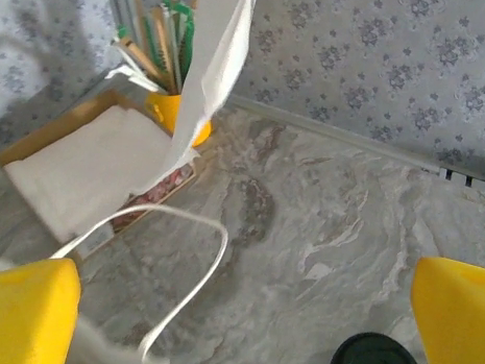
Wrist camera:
**Question:** If this photo were flipped horizontally, which side would the lid be on, left or right?
[A] right
[B] left
**Answer:** B

**Question:** From the viewpoint of someone looking back toward the camera, is the lid on their right or left?
[A] right
[B] left
**Answer:** B

